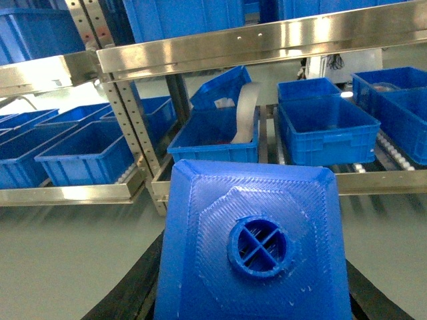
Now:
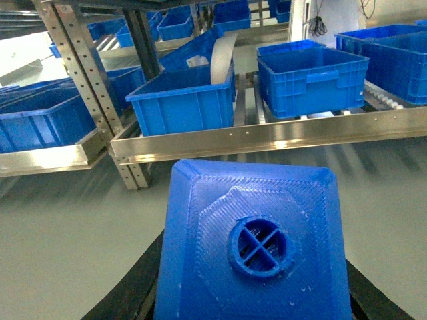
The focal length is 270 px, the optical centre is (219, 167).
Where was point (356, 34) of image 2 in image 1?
[372, 74]
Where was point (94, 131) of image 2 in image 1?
[134, 168]
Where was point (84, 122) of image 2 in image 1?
[125, 158]
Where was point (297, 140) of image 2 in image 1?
hidden
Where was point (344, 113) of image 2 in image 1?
[356, 166]
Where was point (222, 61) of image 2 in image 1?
[248, 107]
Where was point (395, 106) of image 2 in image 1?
[402, 162]
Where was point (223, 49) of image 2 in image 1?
[249, 96]
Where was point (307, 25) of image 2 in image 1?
[325, 58]
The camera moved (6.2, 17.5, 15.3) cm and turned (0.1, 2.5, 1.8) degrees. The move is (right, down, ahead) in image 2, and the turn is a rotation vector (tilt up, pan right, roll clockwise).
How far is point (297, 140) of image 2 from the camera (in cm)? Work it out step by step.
In image 1: hidden, so can't triangulate
Estimated depth ≈ 91.5 cm
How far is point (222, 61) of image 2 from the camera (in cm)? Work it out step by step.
In image 1: (248, 107)
Lens distortion: small
With the camera's turn undone = (248, 107) rotated by (-0.1, -2.5, -1.8) degrees = (234, 107)
Parallax in y = 107 − 61 = 46 px
Pixels from centre = 107 − 167 = -60 px
Depth = (focal length × move down − pixels from centre × move ahead) ÷ parallax = (270 × 17.5 − (-60) × 15.3) ÷ 46 = (4725 − (-918)) ÷ 46 = 5643 ÷ 46 = 122.7 cm
